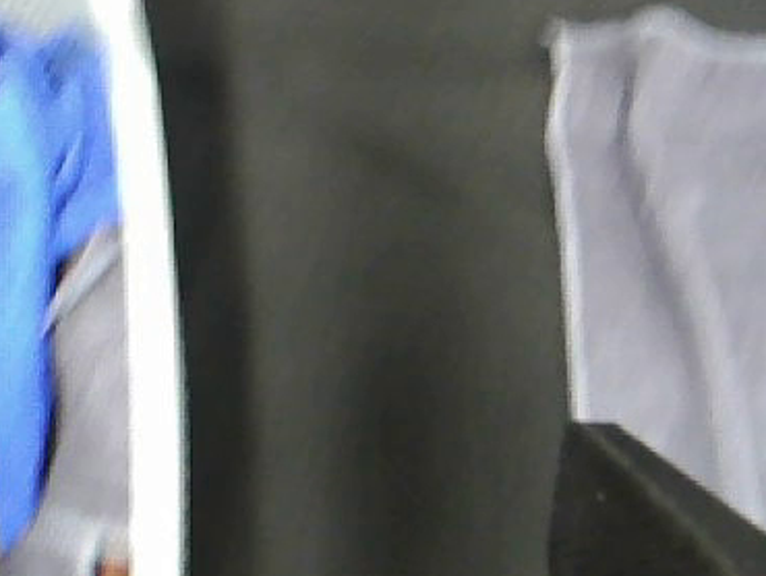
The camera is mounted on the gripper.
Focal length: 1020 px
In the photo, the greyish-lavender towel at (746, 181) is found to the right of the gripper.
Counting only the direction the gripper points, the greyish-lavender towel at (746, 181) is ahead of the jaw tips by 35 centimetres.
